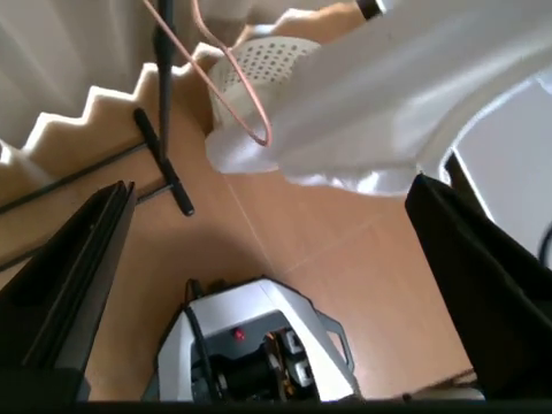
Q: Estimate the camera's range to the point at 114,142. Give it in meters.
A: 1.251m, roughly.
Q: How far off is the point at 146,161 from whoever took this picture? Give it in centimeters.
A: Around 127.3cm.
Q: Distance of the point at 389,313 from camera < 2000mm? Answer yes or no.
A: Yes
